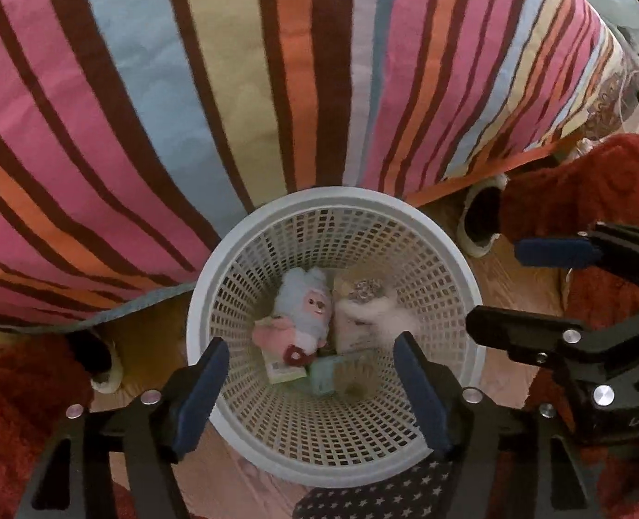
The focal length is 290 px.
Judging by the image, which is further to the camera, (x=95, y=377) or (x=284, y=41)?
(x=95, y=377)

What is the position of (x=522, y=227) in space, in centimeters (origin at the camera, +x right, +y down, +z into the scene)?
(28.7, -4.9, 32.7)

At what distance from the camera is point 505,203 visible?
0.355 meters

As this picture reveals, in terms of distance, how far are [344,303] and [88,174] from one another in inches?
10.58

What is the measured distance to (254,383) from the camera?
0.264m

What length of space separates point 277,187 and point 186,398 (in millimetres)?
160

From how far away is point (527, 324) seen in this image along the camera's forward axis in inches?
3.14

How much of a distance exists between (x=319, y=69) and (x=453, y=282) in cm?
20.4

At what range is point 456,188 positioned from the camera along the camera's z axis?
39.5 cm

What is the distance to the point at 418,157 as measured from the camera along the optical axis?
0.254m

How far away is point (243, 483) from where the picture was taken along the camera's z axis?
329 millimetres

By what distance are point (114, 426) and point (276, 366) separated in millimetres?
256

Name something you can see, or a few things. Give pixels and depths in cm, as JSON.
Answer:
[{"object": "white lattice wastebasket", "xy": [200, 304], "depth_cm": 19.2}, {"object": "dark star-patterned cloth", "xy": [371, 503], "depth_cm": 17.7}, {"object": "striped bedspread", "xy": [228, 96], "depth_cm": 11.7}, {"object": "small printed packet", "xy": [286, 371], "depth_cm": 30.9}, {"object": "pale crumpled paper wad", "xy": [376, 320], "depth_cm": 30.7}, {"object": "blue-and-pink plush toy", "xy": [304, 309], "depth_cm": 29.4}]

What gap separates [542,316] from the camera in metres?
0.079

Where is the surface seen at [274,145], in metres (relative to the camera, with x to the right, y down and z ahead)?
(-0.027, -0.069, 0.159)

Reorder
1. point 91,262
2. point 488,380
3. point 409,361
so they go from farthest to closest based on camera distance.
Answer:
point 488,380
point 91,262
point 409,361

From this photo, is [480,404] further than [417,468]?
No

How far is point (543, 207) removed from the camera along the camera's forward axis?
0.916 feet
